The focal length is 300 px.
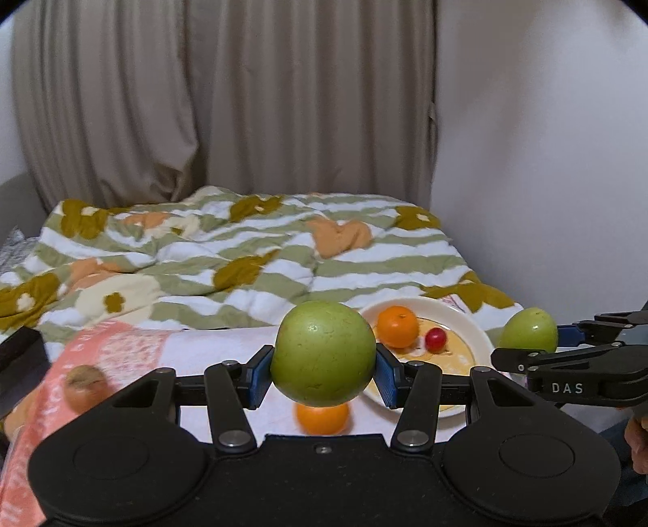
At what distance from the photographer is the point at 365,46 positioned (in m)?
1.037

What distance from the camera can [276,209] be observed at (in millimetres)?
1179

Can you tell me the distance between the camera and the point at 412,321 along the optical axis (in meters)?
0.376

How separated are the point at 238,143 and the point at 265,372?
1387mm

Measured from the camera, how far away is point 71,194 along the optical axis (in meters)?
1.125

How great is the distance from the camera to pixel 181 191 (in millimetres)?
1268

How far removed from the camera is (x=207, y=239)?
1003mm

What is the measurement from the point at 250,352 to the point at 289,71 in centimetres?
125.4

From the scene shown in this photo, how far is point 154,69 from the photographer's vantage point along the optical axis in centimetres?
88.4

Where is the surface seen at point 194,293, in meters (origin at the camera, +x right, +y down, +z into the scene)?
(-0.351, 0.030, 0.765)

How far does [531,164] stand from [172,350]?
3.251 feet

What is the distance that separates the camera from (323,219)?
40.64 inches

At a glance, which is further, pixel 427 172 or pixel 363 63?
pixel 427 172

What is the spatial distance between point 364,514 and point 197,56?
4.911 feet

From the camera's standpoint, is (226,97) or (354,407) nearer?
(354,407)

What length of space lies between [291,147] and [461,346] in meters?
1.238

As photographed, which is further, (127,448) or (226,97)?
(226,97)

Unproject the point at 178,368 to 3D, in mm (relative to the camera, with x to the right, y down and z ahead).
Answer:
(-194, 114, 358)

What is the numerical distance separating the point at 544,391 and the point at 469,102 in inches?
46.19

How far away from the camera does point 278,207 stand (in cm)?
118.4

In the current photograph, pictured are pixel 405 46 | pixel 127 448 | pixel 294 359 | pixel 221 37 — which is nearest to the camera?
pixel 127 448

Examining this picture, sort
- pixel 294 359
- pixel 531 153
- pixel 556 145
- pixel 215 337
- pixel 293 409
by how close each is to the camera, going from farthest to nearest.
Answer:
pixel 531 153, pixel 556 145, pixel 215 337, pixel 293 409, pixel 294 359

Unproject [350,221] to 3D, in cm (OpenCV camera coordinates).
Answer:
(8.7, -21.1, 104.2)
